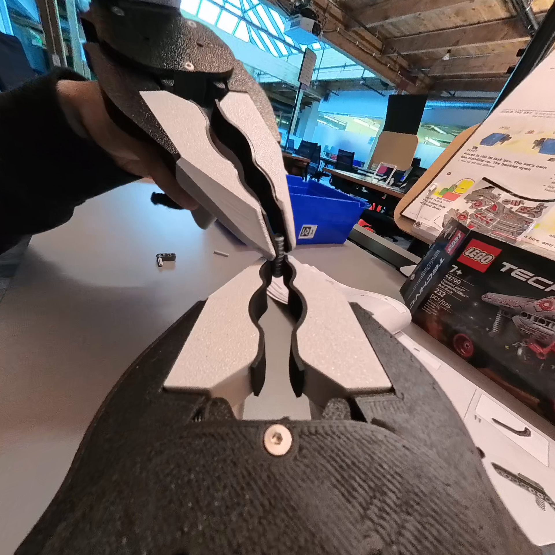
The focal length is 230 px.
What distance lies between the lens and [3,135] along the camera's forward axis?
0.163 m

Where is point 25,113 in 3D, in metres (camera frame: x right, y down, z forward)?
(-0.174, -0.113, 0.161)

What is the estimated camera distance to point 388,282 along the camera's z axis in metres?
0.436

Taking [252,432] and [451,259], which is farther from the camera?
[451,259]

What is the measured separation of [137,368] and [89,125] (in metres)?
0.185

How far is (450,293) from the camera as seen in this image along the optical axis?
0.293 meters

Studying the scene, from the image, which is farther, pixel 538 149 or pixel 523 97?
pixel 523 97

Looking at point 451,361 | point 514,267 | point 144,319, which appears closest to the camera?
point 144,319

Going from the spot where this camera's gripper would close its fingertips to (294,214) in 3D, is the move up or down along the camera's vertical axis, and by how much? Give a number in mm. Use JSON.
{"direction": "up", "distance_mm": 100}

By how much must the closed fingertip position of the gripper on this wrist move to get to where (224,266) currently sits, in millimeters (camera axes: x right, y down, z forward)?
(-77, -1, 184)

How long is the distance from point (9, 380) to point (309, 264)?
1.181ft

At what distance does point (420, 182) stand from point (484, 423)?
16.44 inches

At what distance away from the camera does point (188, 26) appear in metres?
0.140

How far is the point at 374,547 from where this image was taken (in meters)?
0.037

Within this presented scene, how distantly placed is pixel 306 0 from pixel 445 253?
6326 millimetres

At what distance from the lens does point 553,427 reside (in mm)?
230

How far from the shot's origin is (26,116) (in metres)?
0.161

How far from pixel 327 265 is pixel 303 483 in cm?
40.0

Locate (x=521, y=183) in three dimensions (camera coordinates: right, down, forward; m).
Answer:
(0.371, -0.143, 0.354)

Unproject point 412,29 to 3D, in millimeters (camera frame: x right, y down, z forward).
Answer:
(2774, -5094, 4791)

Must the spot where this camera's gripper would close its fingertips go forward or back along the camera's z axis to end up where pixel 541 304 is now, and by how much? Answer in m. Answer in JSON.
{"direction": "forward", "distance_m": 0.077}

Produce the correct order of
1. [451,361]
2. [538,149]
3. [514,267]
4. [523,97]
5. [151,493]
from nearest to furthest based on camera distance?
[151,493] → [514,267] → [451,361] → [538,149] → [523,97]

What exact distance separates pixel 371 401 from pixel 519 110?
1.949 feet

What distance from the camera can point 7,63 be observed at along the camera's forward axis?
769mm

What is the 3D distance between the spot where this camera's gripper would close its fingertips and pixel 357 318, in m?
0.079

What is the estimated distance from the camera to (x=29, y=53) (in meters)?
3.966

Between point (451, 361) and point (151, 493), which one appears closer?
point (151, 493)
